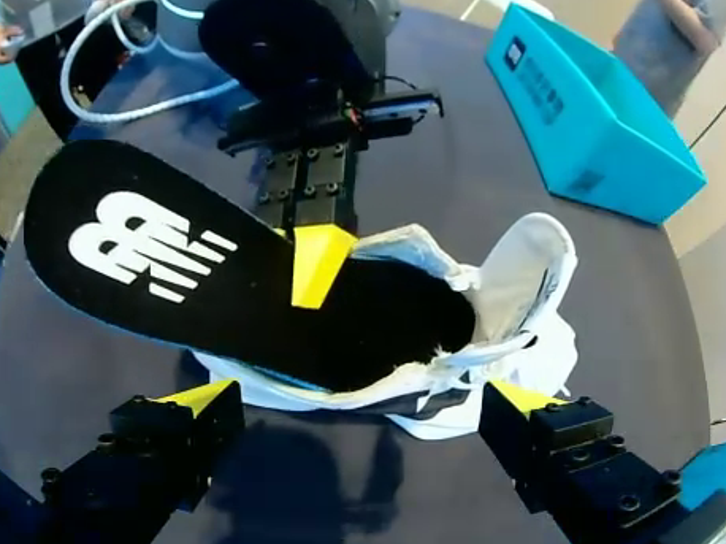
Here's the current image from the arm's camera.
Judging by eye, the black insole seen at (200, 278) is 10.3 centimetres from the camera.
Between the shoe seen at (360, 398) and the point at (574, 67), the greater distance from the camera belongs to the point at (574, 67).
Seen from the camera, the point at (324, 298) lies at a depth of 15.5 centimetres.
The shoe seen at (360, 398) lies at a distance from the black insole seen at (200, 278) of about 8.8 centimetres.
A straight line from the point at (574, 67) to the point at (473, 105) would be 16.8 centimetres long.
